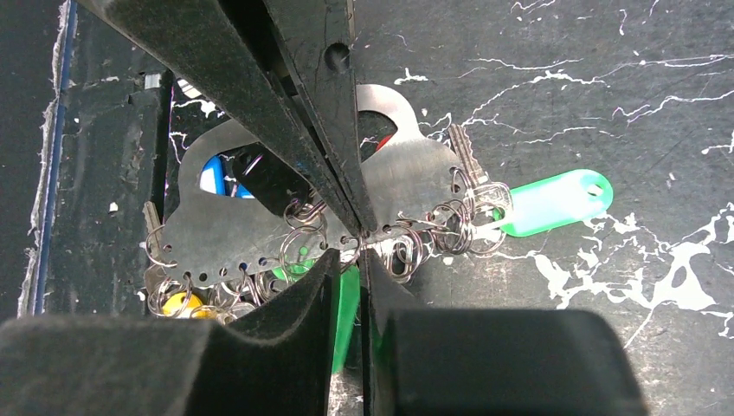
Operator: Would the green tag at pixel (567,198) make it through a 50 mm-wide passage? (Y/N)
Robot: Y.
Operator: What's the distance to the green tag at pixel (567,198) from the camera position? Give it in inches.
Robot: Approximately 6.5 in.
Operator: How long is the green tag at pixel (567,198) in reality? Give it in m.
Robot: 0.044 m or so.
